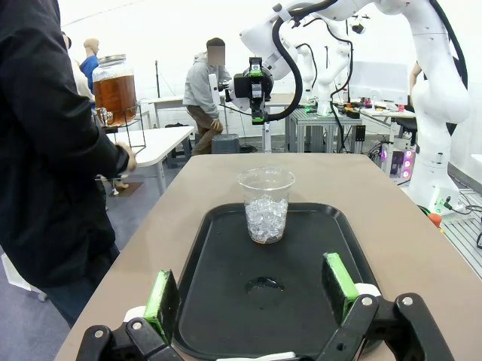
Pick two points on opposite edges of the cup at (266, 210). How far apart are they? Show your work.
True size ≈ 12.5 cm
Opposite edges: (266, 168), (266, 243)
Apparent size = 243 - 168 = 75 px
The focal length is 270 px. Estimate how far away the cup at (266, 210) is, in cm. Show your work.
Depth = focal length × true size / apparent size = 270 × 12.5 / 75 = 45.0 cm
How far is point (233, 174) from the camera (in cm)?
73.4
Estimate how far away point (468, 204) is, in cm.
68.5
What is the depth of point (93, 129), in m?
0.410
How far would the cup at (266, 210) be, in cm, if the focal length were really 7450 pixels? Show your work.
Depth = focal length × true size / apparent size = 7450 × 12.5 / 75 = 1241.7 cm
